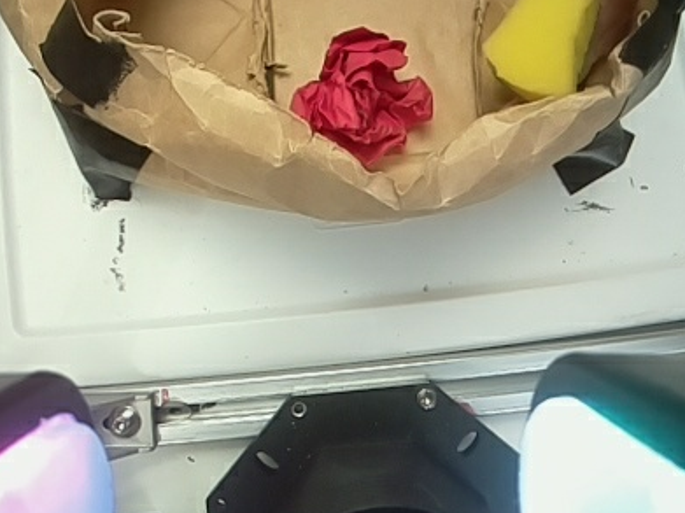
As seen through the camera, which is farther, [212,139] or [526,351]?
[526,351]

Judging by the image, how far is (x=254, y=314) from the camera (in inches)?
11.12

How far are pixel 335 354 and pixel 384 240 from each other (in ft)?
0.196

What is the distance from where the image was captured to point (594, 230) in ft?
0.953

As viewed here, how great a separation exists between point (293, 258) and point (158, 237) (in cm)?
6.8

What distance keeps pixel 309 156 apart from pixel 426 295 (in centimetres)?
13.4

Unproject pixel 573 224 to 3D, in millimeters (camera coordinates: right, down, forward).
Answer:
(114, -15, 290)

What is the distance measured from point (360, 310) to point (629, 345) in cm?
13.3

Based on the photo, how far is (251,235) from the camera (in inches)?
11.14

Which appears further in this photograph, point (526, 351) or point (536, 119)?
point (526, 351)

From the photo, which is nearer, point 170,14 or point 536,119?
point 536,119

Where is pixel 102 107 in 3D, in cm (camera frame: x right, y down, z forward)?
(-7.8, -4.8, 17.9)

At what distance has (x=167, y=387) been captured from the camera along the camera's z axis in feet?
0.919

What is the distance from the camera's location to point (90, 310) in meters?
0.279

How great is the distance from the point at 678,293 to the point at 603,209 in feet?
0.181

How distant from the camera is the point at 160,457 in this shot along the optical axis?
11.04 inches

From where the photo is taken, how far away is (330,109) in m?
0.247

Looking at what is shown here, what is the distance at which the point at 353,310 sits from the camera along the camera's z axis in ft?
0.934

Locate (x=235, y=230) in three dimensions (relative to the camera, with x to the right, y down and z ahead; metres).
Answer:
(-0.052, -0.013, 0.283)

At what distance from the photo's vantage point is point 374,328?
284 mm

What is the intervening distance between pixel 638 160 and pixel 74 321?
293 millimetres
